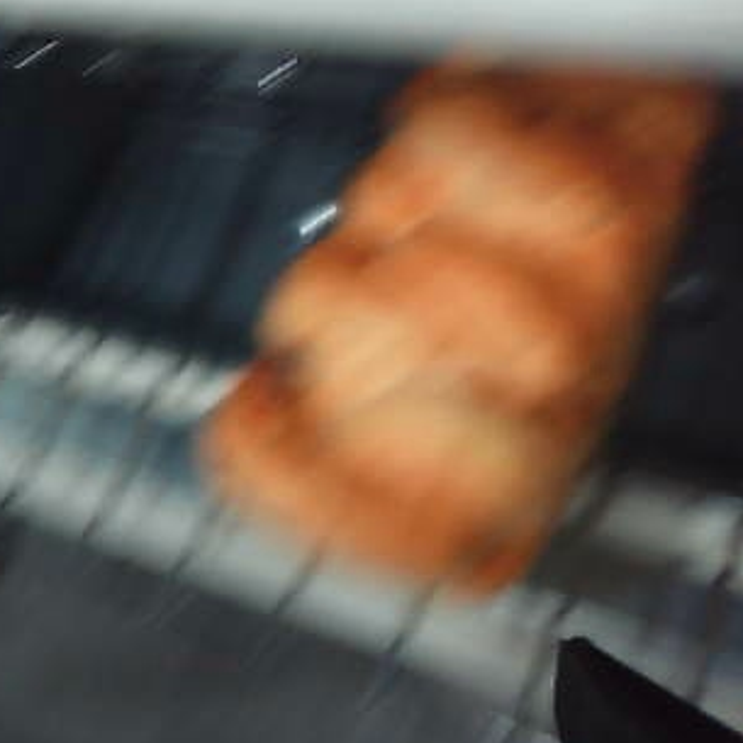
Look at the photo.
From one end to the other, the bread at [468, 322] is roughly 8.5 cm.
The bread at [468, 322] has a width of 5.3 cm.
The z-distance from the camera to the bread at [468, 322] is 16.2 cm.
